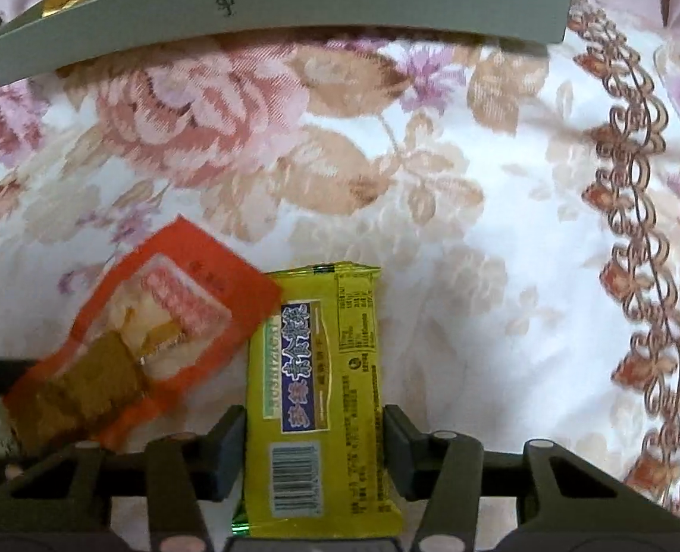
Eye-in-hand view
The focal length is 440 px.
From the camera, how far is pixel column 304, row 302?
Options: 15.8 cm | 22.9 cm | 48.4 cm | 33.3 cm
15.8 cm
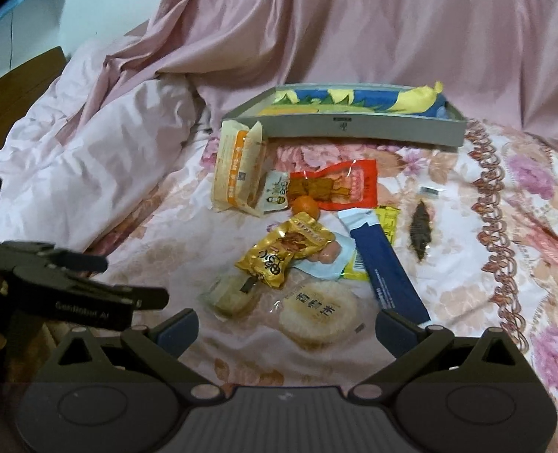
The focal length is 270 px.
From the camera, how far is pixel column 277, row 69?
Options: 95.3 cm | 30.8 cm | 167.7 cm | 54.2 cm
54.2 cm
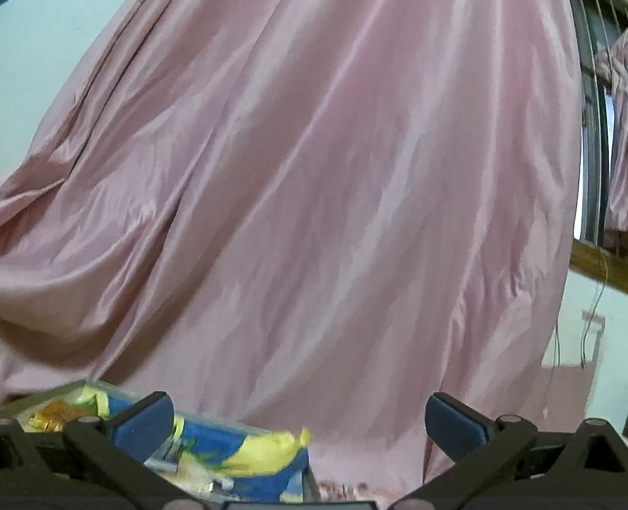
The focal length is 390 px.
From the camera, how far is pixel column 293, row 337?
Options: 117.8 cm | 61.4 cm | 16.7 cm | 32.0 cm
61.4 cm
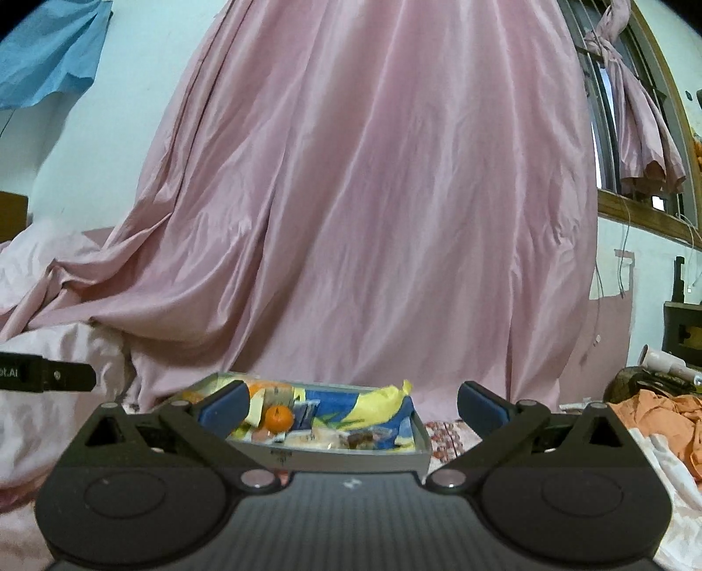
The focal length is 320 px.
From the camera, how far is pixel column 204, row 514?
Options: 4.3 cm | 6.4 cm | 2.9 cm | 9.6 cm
4.3 cm
